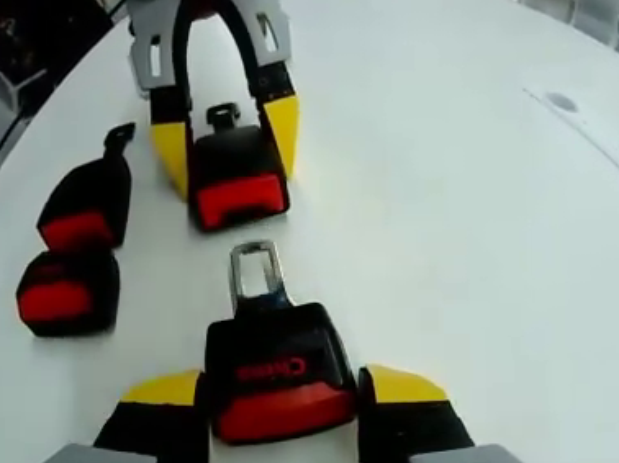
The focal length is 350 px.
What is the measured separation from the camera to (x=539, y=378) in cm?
11.9

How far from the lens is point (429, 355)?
0.13 m

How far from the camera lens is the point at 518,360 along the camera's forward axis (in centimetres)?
12.7

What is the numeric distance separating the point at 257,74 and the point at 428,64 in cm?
26.3

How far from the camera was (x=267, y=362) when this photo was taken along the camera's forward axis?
11.0 cm

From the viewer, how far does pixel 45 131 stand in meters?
0.31

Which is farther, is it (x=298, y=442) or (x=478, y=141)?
(x=478, y=141)

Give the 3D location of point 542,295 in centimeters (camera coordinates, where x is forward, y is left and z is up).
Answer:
(14.8, -12.2, -3.3)

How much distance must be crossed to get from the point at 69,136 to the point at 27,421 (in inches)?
11.56

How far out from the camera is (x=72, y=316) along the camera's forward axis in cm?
12.7

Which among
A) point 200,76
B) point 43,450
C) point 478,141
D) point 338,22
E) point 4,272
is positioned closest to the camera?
point 43,450

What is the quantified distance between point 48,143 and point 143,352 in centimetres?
29.8

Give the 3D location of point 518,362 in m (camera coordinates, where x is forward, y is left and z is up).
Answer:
(0.126, -0.094, -0.057)

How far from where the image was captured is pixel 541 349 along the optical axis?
129mm

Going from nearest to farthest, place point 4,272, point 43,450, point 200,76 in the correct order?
point 43,450 → point 4,272 → point 200,76

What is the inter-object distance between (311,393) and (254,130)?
0.16 metres

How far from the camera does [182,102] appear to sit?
0.18 meters

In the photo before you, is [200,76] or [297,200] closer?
[297,200]

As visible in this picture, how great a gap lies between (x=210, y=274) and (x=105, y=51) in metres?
0.64

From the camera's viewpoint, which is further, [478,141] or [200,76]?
[200,76]

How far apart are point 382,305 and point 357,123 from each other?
0.528ft

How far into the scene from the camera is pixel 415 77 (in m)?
0.33

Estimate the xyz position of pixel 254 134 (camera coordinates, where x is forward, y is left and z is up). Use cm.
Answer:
(20.0, 3.2, 5.8)
